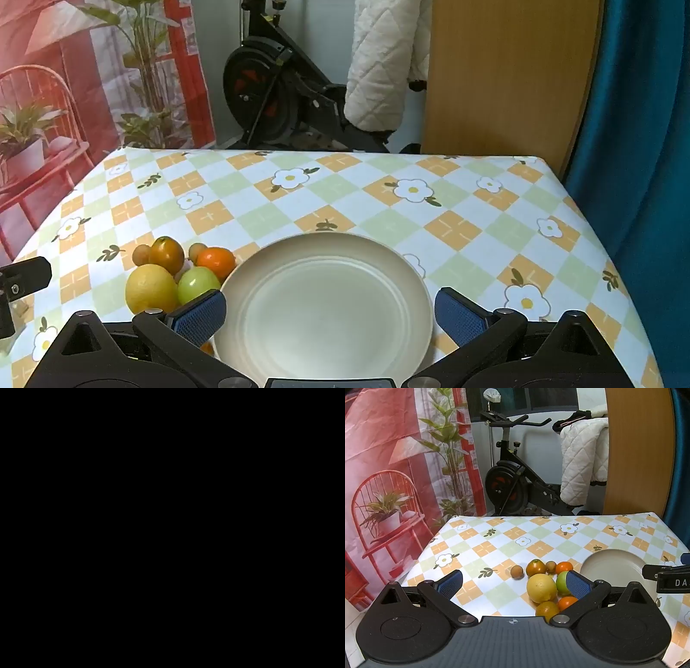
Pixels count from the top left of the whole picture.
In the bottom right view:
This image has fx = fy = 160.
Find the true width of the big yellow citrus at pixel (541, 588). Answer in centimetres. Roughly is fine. 5
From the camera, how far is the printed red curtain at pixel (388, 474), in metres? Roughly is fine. 0.60
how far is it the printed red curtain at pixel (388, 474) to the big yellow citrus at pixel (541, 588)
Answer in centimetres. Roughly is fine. 86
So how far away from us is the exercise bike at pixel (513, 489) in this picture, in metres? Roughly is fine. 1.31
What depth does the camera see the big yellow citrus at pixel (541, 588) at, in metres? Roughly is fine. 0.27
